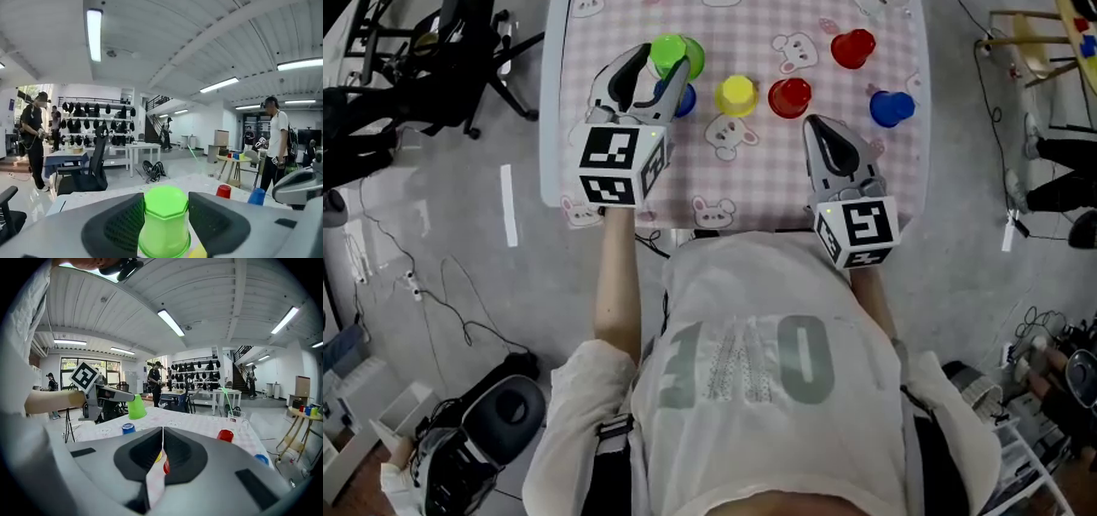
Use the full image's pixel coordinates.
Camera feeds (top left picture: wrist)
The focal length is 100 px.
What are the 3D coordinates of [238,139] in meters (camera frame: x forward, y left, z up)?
(5.246, -4.431, -0.497)

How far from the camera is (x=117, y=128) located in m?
2.88

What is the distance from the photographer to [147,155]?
3795mm

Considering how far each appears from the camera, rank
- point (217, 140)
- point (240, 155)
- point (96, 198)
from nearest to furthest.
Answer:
point (96, 198) → point (240, 155) → point (217, 140)

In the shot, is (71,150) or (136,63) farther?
(136,63)

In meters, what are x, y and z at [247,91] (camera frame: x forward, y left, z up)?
(3.483, -3.407, 1.619)

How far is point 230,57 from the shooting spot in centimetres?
197.2

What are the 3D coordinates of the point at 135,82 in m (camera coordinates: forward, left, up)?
(3.579, 0.910, 1.647)

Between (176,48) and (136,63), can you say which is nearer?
(176,48)

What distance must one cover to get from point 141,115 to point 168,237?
5833 mm

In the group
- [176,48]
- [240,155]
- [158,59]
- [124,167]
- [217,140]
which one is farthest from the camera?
[217,140]

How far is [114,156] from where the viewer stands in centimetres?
322.6

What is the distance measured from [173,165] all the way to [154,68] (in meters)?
3.10

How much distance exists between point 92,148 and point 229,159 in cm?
297.7

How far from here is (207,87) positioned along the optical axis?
9.545 ft

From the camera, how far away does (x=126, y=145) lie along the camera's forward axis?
2.62 metres

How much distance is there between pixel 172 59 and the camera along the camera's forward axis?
7.711 ft

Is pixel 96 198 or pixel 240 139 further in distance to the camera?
pixel 240 139

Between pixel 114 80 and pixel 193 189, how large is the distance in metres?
3.82

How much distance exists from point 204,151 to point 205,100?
2669 millimetres

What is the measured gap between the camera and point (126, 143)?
2904 mm

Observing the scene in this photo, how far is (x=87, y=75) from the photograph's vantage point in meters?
2.75

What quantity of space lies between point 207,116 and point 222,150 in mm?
3818
